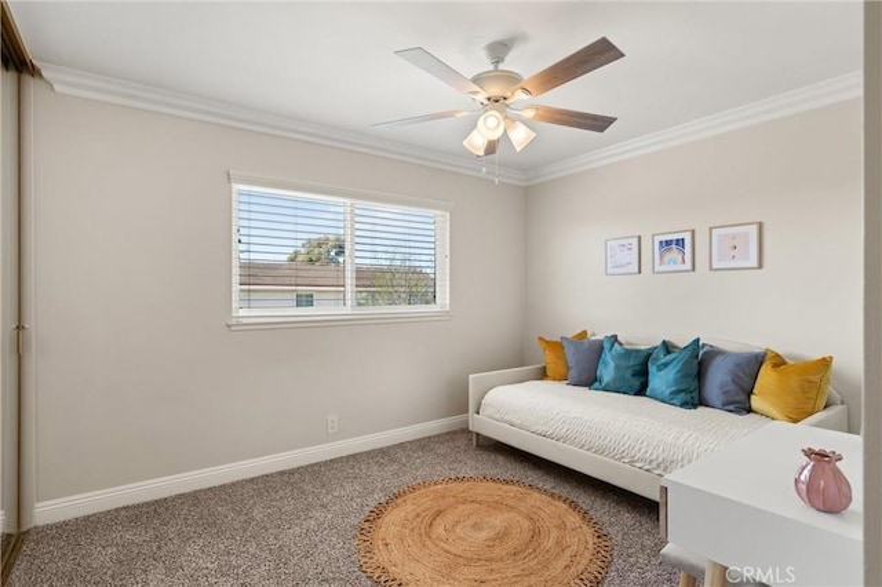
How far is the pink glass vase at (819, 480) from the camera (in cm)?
98.3
